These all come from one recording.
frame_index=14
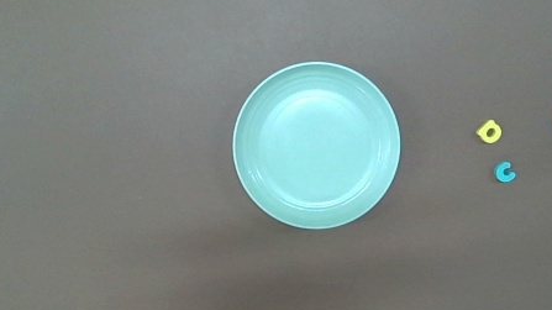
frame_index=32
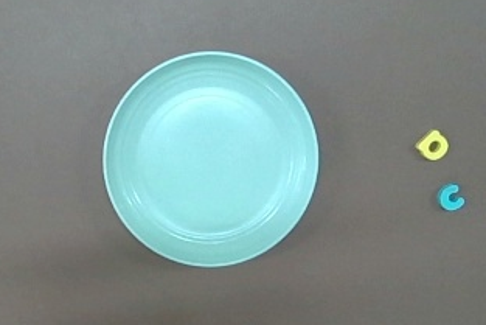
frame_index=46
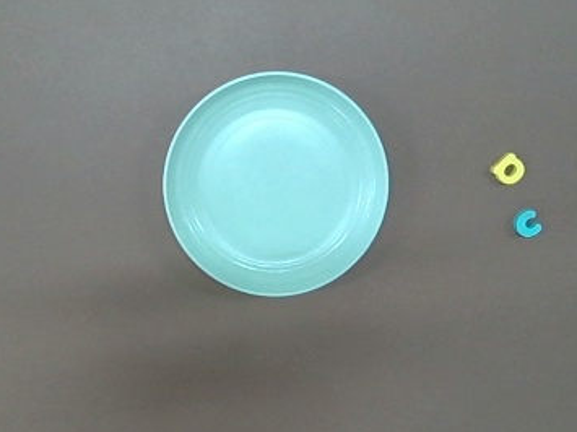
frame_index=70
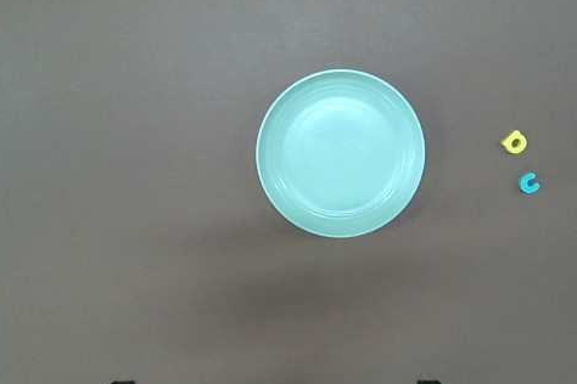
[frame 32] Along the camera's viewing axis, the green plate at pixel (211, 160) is 57.1 centimeters out.
